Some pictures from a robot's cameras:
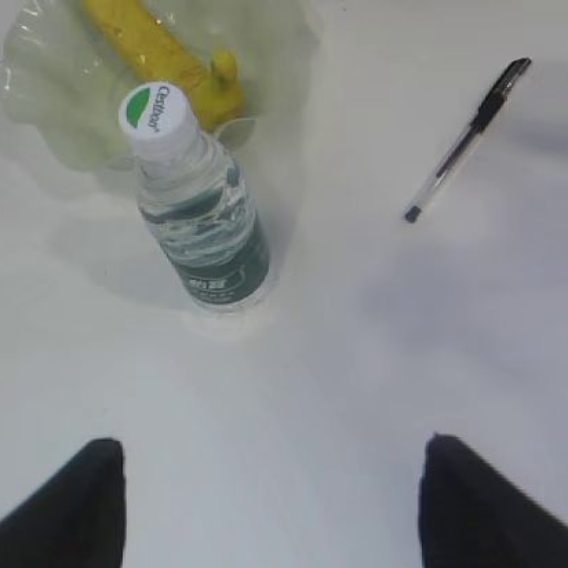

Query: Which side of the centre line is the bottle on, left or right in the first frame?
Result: left
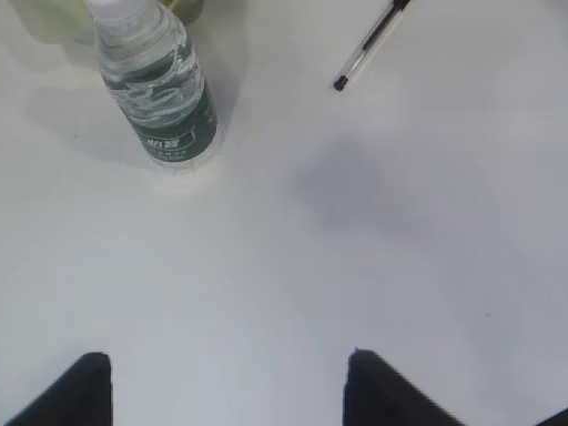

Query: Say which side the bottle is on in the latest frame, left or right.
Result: left
